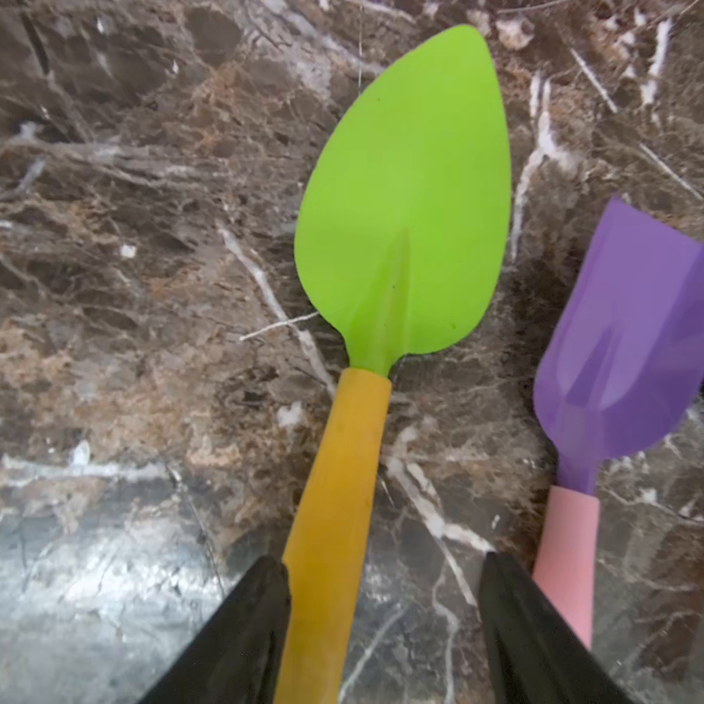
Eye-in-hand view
Left/right offset of the green leaf-shaped shovel located at [405, 213] with respect to the end effector?
Right: 6 mm.
How far forward, along the gripper's axis, is the green leaf-shaped shovel located at [405, 213] from the tips of the jaws?
79 mm.
